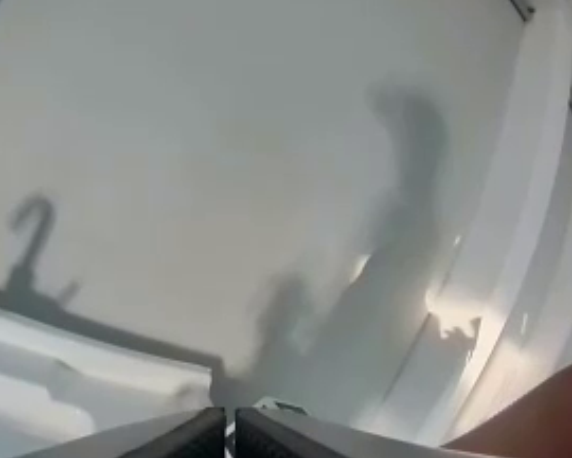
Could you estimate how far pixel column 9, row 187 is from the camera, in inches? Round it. 17 inches
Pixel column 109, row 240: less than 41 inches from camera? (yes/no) yes
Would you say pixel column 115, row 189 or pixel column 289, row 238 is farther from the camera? pixel column 289, row 238
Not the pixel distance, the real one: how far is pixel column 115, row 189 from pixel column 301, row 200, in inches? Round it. 16 inches
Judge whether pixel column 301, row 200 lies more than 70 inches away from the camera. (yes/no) no
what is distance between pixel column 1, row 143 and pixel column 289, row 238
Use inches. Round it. 25 inches
